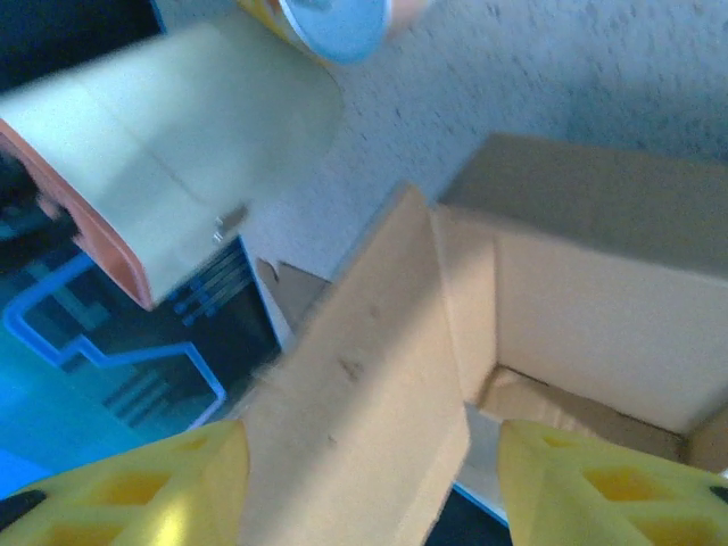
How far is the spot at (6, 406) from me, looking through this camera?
53.6 centimetres.

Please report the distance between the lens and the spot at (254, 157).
30.2 centimetres.

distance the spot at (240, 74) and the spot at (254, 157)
6.1 centimetres.

